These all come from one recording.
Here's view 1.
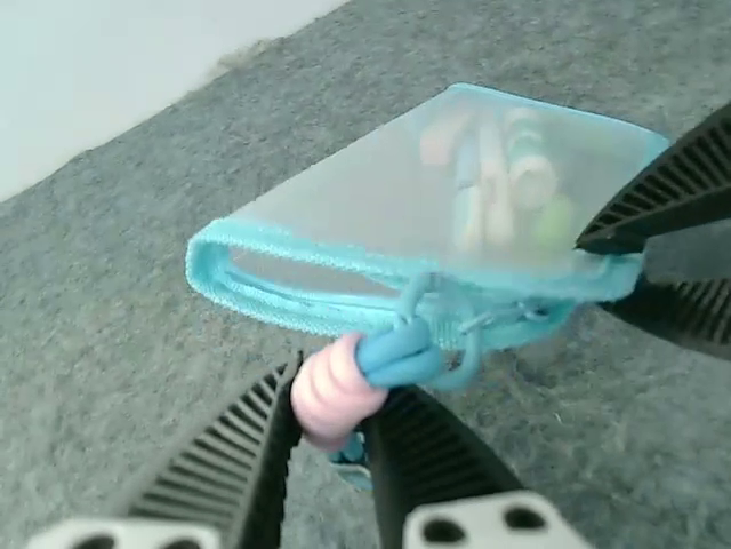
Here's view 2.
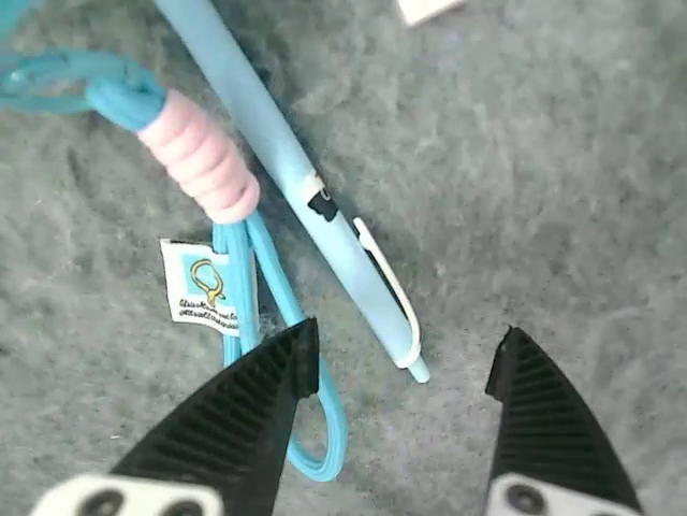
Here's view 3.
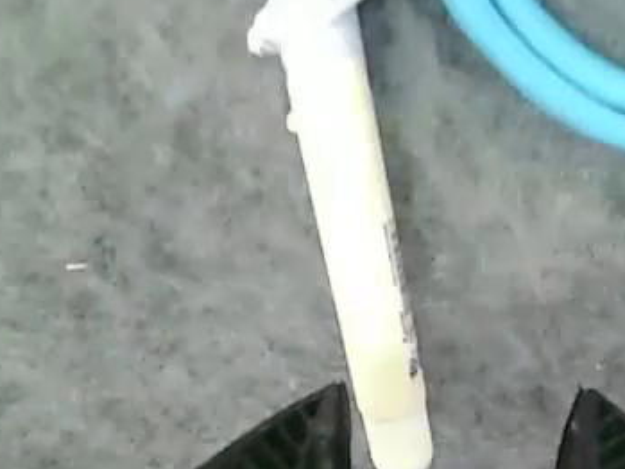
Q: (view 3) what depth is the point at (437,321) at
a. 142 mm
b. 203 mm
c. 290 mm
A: a
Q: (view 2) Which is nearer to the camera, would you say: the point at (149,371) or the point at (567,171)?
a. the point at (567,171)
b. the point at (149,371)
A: a
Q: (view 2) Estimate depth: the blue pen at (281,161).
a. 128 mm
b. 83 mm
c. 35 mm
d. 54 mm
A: a
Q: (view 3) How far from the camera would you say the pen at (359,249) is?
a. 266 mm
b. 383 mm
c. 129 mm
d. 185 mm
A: c
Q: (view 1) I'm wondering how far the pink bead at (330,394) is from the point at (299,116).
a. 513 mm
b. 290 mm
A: b
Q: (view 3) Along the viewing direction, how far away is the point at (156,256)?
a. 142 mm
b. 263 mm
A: a
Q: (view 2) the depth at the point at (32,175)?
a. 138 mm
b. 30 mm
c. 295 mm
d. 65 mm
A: a
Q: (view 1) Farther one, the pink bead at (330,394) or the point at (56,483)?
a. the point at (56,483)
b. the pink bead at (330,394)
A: a
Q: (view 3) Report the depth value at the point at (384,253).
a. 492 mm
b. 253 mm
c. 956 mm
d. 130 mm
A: d
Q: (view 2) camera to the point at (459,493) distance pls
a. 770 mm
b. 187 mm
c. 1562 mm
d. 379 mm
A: b
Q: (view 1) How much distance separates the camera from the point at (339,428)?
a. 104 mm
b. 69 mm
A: a
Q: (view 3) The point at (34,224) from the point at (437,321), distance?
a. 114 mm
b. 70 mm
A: b
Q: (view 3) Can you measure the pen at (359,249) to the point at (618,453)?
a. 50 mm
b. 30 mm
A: a
